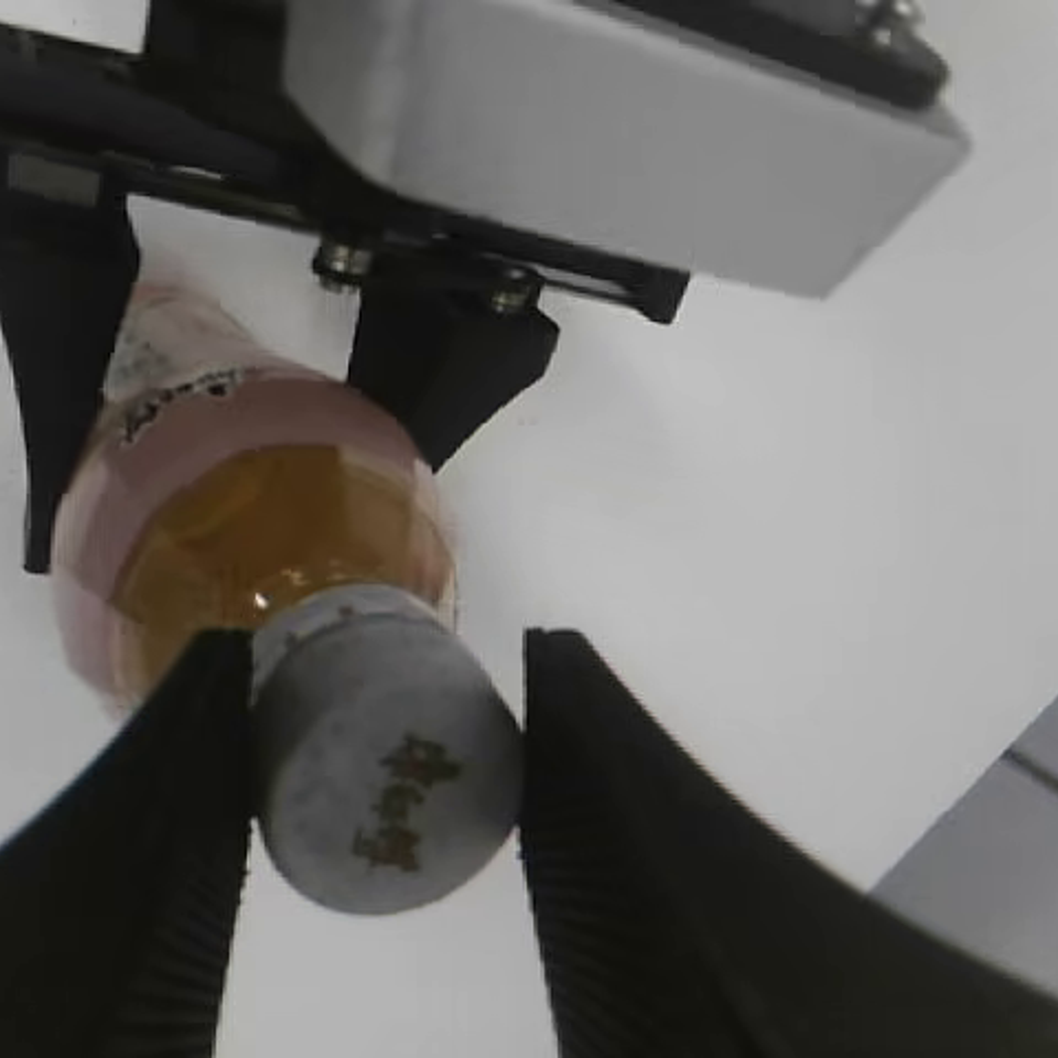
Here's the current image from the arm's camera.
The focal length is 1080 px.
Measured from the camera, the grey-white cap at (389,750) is 4.2in away.
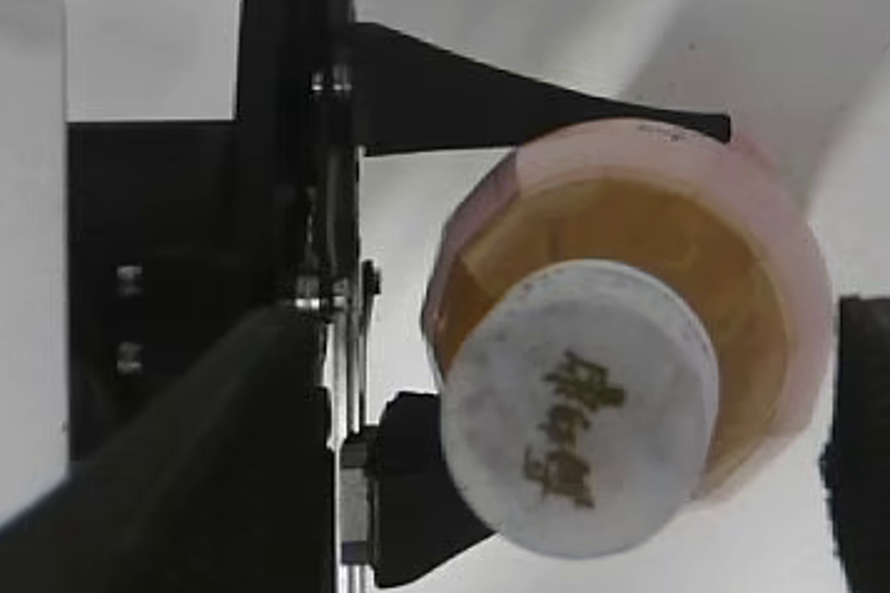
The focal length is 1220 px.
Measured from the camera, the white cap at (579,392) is 5.1in away.
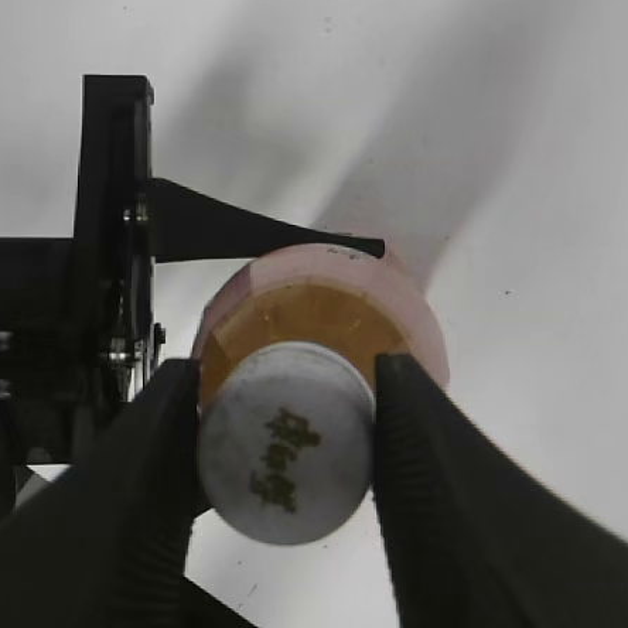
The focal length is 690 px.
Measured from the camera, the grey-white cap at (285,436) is 4.3in away.
